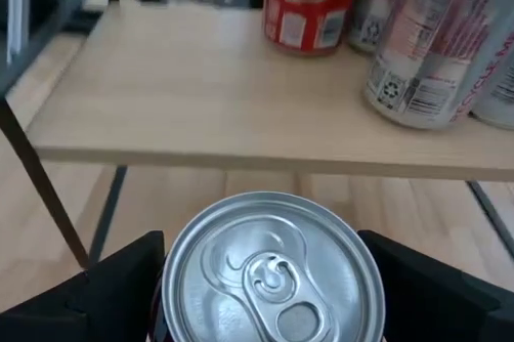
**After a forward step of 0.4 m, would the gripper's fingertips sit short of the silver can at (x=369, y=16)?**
No

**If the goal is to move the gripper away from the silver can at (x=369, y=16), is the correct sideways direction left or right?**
left

